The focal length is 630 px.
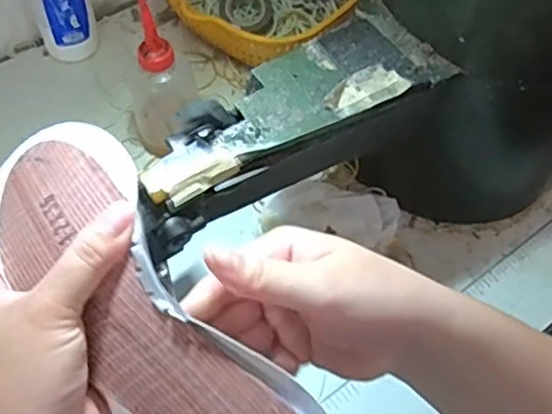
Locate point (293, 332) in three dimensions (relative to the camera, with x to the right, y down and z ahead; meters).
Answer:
(0.009, 0.065, 0.340)

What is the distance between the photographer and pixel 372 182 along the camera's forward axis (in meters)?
0.594

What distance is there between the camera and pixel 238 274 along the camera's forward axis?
0.980 feet

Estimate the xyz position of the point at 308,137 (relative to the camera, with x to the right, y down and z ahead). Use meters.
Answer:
(0.020, -0.045, 0.404)

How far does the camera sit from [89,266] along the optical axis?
29.1cm

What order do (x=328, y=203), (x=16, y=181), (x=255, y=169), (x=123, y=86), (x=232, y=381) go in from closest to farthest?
1. (x=232, y=381)
2. (x=16, y=181)
3. (x=255, y=169)
4. (x=328, y=203)
5. (x=123, y=86)

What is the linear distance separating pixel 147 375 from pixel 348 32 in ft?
0.890

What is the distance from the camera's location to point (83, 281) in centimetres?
29.1

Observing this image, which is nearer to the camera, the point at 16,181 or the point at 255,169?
the point at 16,181

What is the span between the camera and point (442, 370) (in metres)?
0.341

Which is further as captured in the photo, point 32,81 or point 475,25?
point 32,81

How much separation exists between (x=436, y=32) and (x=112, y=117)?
1.108ft

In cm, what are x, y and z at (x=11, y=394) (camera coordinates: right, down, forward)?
(-11.4, 8.0, 27.8)

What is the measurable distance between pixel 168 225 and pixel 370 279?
0.436 ft

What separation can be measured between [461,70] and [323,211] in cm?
18.3

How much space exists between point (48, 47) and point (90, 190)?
377 millimetres

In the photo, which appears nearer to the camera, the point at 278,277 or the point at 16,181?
the point at 278,277

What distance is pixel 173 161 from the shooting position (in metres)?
0.382

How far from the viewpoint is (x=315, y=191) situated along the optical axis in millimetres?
578

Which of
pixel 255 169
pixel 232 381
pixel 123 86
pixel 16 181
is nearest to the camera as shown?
pixel 232 381

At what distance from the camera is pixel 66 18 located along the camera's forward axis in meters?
0.594

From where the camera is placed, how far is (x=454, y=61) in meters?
0.430

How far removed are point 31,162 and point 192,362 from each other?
0.145 meters
